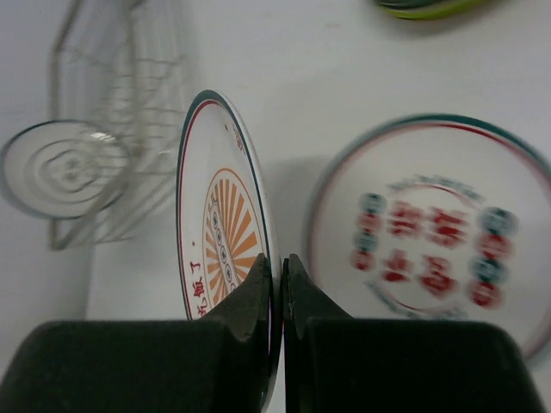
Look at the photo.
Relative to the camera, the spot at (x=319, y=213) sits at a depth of 30.3 centimetres.
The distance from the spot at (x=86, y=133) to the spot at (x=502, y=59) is 53.6 centimetres.
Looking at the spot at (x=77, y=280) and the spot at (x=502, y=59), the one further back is the spot at (x=77, y=280).
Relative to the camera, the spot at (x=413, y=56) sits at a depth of 25.8 centimetres.
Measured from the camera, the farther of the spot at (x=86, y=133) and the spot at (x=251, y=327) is the spot at (x=86, y=133).
